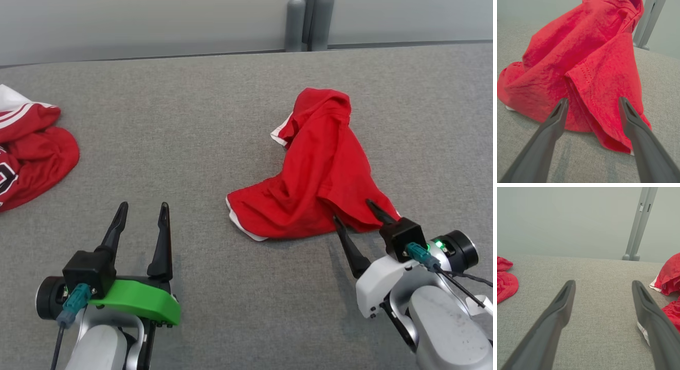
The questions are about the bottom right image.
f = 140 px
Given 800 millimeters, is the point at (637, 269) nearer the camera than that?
yes
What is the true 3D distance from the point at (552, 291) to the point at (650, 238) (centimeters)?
61.0 centimeters
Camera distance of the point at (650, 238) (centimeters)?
Depth: 69.3 centimeters.
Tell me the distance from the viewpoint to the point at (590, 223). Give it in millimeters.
I'd estimate 627 millimeters.
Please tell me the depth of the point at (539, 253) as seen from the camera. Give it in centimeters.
Approximately 69.8 centimeters.
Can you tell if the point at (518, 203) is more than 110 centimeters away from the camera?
no
